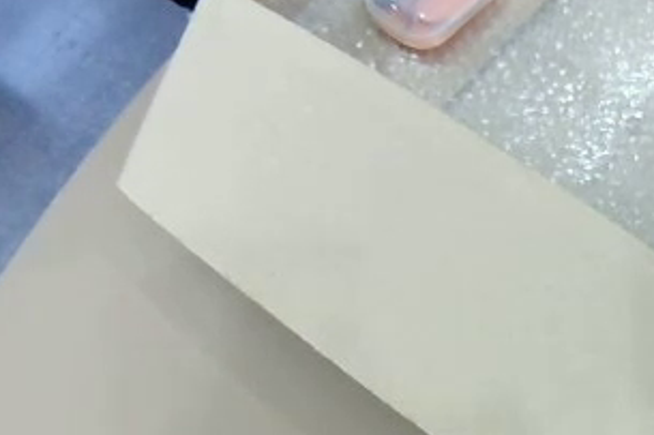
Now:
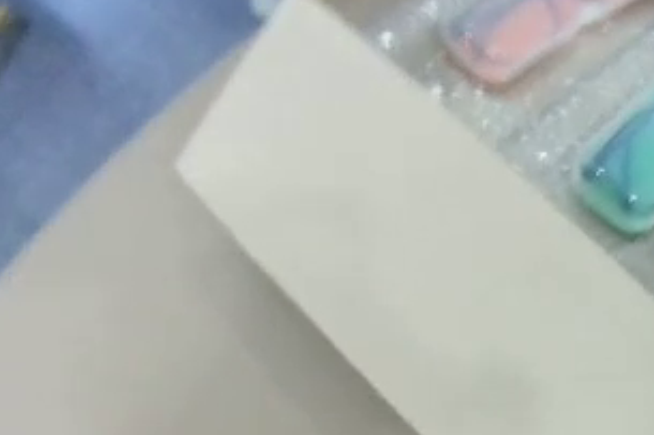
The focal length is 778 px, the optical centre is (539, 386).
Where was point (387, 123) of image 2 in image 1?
[319, 98]
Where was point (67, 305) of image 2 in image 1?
[33, 346]
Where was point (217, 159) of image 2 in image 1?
[158, 169]
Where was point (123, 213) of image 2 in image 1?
[76, 244]
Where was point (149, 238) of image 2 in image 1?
[104, 265]
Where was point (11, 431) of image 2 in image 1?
out of view
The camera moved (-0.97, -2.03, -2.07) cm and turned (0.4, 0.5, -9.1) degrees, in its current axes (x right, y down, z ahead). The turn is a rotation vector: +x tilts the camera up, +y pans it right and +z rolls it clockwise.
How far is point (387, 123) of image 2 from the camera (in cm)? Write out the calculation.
Same point in image 1: (319, 98)
Lens distortion: too large to triangulate
Depth by eye ≈ 36.5 cm
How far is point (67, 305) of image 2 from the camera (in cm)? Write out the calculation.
Same point in image 1: (33, 346)
Lens distortion: too large to triangulate
Depth by eye ≈ 43.6 cm
